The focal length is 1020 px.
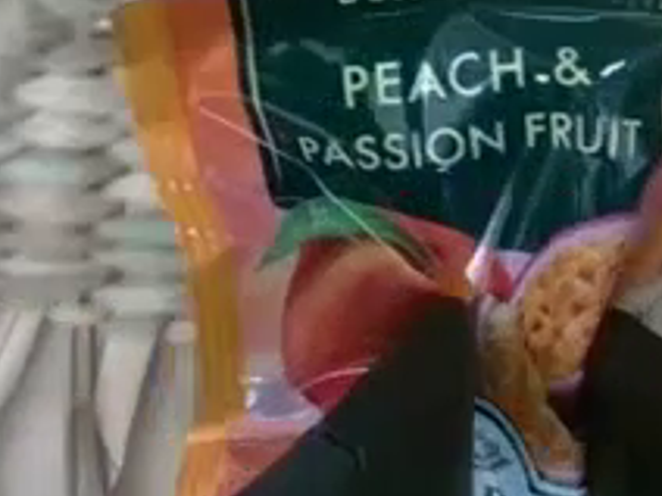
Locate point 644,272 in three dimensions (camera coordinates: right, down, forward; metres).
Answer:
(0.031, 0.002, 0.097)

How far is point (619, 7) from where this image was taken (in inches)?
3.46

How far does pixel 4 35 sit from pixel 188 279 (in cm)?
3.3

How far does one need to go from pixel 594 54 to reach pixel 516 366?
0.030 metres

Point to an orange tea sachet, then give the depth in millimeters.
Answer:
[473, 98], 91 millimeters

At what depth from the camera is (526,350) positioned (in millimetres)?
95

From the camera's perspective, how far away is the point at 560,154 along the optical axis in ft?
0.299

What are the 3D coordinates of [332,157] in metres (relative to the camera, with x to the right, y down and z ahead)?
(0.000, -0.009, 0.095)

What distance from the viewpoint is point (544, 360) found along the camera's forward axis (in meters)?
0.095

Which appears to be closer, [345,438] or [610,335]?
[345,438]

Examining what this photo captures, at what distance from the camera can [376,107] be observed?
0.305 feet

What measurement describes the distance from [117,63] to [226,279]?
2.6 cm

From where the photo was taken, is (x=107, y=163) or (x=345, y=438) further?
(x=107, y=163)

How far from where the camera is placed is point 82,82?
10.8 cm

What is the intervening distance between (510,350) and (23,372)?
0.055 m

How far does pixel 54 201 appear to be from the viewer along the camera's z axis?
0.112m

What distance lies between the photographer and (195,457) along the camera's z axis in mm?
107
